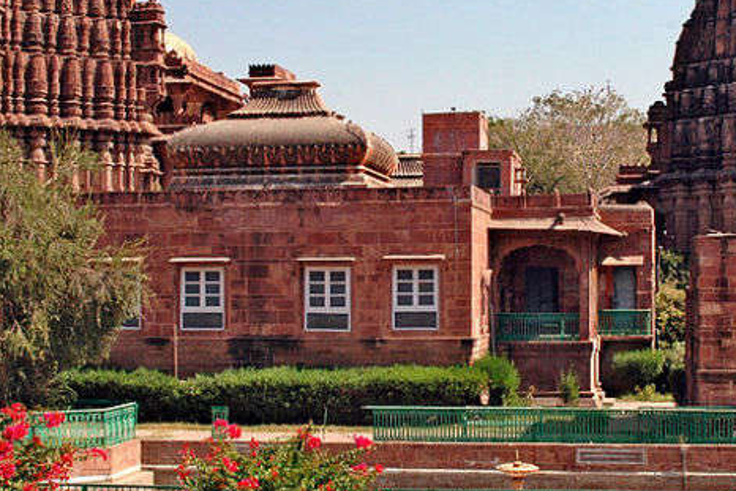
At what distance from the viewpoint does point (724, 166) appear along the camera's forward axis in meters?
50.9

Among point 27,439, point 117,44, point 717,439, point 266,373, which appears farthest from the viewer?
point 117,44

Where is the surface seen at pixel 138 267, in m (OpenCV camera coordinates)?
(-4.31, 0.42, 26.25)

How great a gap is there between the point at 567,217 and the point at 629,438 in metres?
10.1

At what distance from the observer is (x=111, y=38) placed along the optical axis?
46.7m

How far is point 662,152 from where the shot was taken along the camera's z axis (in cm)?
5468

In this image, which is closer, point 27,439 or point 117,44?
point 27,439

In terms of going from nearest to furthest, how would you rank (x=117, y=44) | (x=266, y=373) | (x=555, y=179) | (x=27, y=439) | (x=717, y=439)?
(x=27, y=439) → (x=717, y=439) → (x=266, y=373) → (x=117, y=44) → (x=555, y=179)

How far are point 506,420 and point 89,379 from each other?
9.35 metres

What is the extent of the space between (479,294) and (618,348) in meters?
5.69

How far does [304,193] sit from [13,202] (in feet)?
20.7

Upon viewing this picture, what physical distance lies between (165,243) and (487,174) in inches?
425

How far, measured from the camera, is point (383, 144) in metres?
33.4

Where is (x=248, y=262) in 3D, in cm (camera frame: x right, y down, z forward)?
(-248, 36, 2894)

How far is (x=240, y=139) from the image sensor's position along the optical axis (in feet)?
107

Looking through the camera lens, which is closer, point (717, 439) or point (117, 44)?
point (717, 439)

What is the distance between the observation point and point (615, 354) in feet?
107

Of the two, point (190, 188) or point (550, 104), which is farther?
point (550, 104)

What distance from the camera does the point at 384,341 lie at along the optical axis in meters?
28.2

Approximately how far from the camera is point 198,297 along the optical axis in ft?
96.0

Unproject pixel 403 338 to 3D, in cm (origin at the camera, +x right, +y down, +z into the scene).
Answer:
(73, 190, 2813)

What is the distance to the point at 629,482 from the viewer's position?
21843mm

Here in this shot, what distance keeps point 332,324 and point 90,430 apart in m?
7.06
